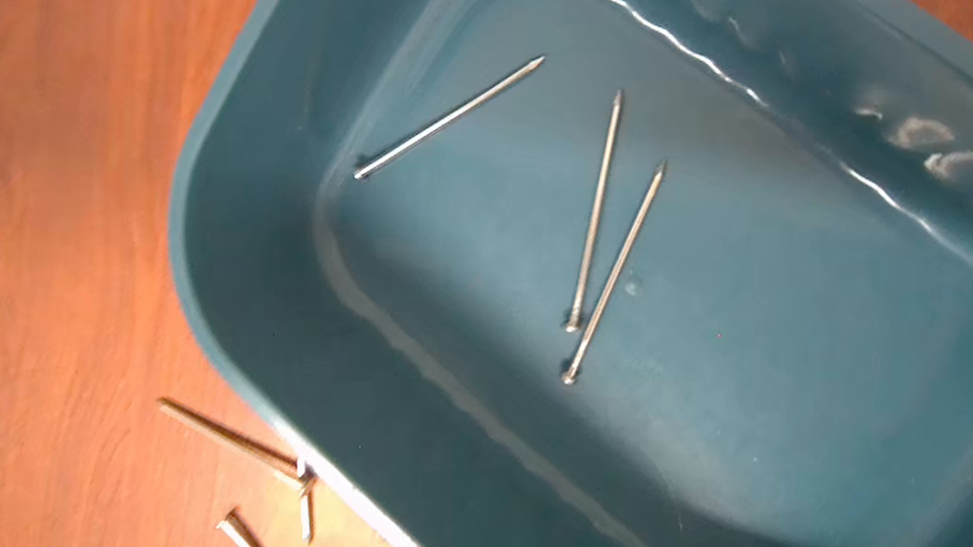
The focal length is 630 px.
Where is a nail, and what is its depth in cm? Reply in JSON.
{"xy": [534, 64], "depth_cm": 20.9}
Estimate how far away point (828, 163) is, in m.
0.190
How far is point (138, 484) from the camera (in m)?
0.257
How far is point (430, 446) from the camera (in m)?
0.195
